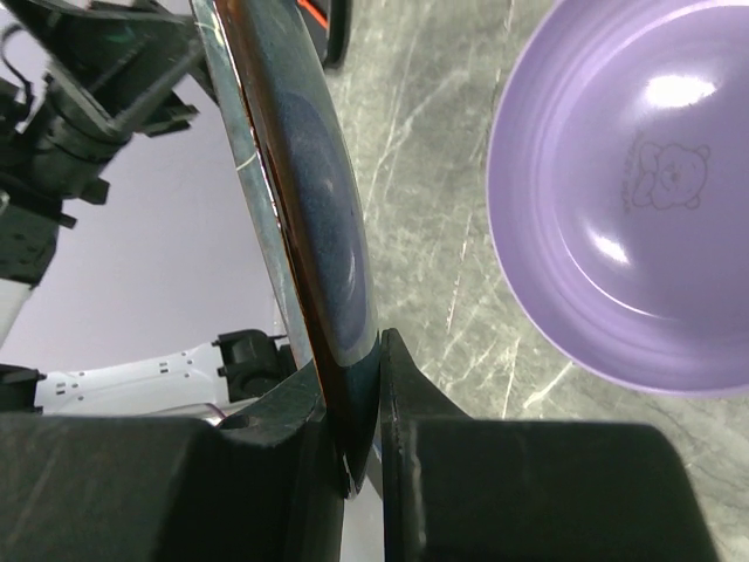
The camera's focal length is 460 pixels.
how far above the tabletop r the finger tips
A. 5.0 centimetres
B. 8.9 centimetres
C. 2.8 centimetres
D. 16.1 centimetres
D. 16.1 centimetres
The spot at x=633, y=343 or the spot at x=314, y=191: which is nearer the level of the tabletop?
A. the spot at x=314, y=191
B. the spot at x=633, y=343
B. the spot at x=633, y=343
